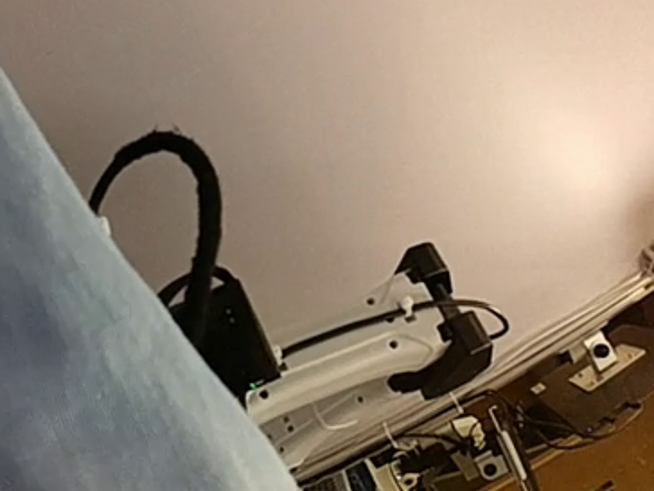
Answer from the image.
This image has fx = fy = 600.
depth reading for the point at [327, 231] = 76.2 centimeters
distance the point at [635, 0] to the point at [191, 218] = 65.5 centimeters
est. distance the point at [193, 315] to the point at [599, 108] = 67.5 centimeters
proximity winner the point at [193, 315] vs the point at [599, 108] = The point at [193, 315]
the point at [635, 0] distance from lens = 70.2 centimeters
